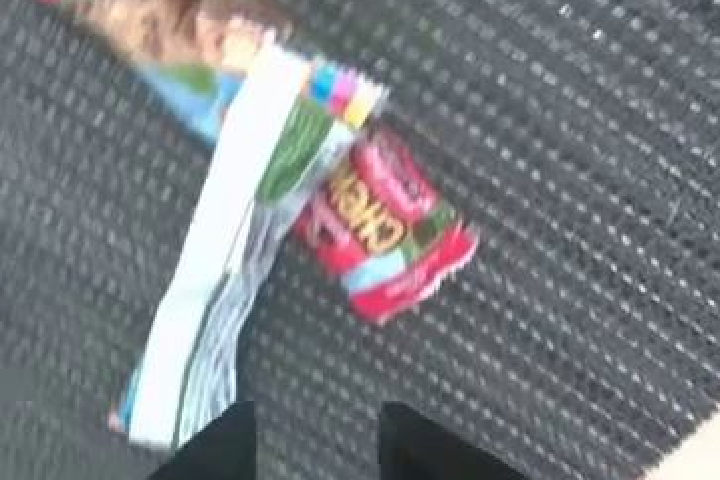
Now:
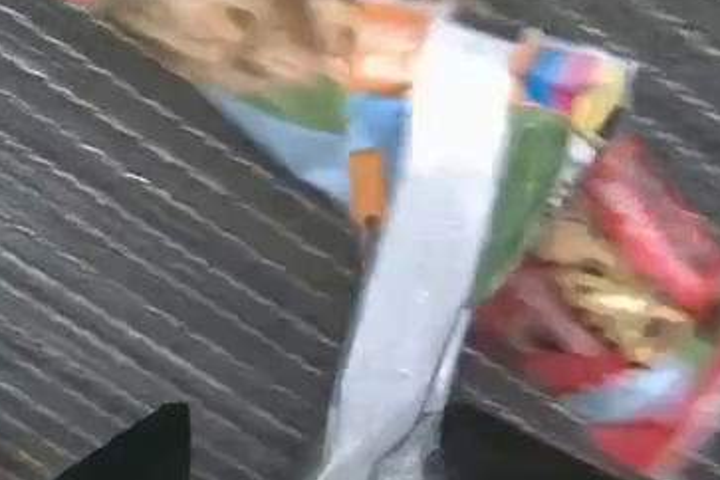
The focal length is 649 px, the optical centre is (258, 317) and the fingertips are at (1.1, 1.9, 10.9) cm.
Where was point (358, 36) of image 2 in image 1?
[223, 42]
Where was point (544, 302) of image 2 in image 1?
[328, 215]
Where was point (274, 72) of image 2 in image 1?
[171, 55]
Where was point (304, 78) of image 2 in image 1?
[188, 60]
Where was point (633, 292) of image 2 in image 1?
[375, 212]
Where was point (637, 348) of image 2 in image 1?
[376, 245]
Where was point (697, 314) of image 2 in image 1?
[410, 227]
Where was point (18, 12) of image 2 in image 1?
[21, 6]
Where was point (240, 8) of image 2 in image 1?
[153, 17]
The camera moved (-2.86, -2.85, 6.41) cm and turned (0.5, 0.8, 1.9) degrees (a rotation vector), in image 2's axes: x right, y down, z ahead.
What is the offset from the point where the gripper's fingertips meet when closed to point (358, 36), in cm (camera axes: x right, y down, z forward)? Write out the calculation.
Match in image 1: (223, 42)
Lens distortion: small
With the camera's turn undone = (223, 42) rotated by (-0.5, -0.8, -1.9) degrees = (205, 50)
Disparity in x = 205 - 358 = -153 px
Pixels from centre = 205 - 258 = -53 px
Depth = (focal length * move right - pixels from centre * move ahead) / disparity = (649 * (-2.86) - (-53) * 6.41) / (-153) = (-1856.14 - (-339.73)) / (-153) = -1516.41 / (-153) = 9.9 cm
Right of the camera = (x - centre x) * depth / focal length = (358 - 258) * 9.9 / 649 = 1.5 cm
Down from the camera = (y - centre y) * depth / focal length = (36 - 317) * 9.9 / 649 = -4.3 cm
Offset = (right, down, depth) - fingertips = (1.5, -4.3, 9.9) - (1.1, 1.9, 10.9) = (0.4, -6.2, -1.0) cm
Would closing now pinch that exact spot? no
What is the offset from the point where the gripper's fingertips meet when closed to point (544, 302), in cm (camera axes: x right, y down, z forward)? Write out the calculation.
Match in image 1: (328, 215)
Lens distortion: small
With the camera's turn undone = (328, 215) rotated by (-0.5, -0.8, -1.9) degrees = (315, 219)
Disparity in x = 315 - 544 = -229 px
Pixels from centre = 315 - 258 = 57 px
Depth = (focal length * move right - pixels from centre * move ahead) / disparity = (649 * (-2.86) - 57 * 6.41) / (-229) = (-1856.14 - 365.37) / (-229) = -2221.51 / (-229) = 9.7 cm
Right of the camera = (x - centre x) * depth / focal length = (544 - 258) * 9.7 / 649 = 4.3 cm
Down from the camera = (y - centre y) * depth / focal length = (302 - 317) * 9.7 / 649 = -0.2 cm
Offset = (right, down, depth) - fingertips = (4.3, -0.2, 9.7) - (1.1, 1.9, 10.9) = (3.2, -2.1, -1.2) cm
Would closing now pinch that exact spot? no
